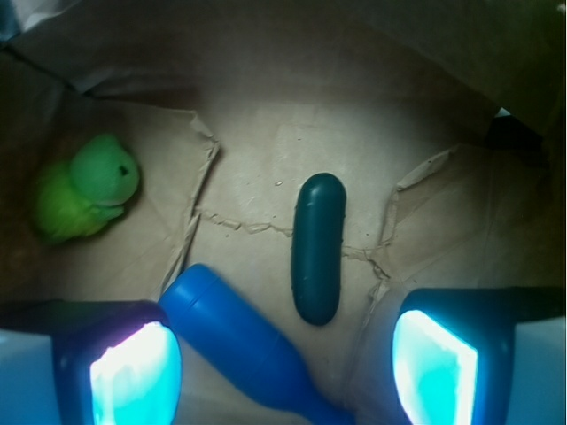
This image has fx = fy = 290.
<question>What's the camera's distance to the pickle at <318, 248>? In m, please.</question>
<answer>0.137 m.</answer>
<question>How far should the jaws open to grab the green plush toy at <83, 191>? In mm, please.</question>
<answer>Roughly 38 mm.</answer>
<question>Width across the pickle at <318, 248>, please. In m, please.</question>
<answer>About 0.024 m across.</answer>
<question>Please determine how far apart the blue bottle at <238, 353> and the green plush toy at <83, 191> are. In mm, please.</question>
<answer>The distance is about 110 mm.</answer>
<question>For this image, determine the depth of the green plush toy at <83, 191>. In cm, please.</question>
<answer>14.3 cm.</answer>
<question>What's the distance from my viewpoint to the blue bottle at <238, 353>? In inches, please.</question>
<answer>Roughly 5.1 in.</answer>
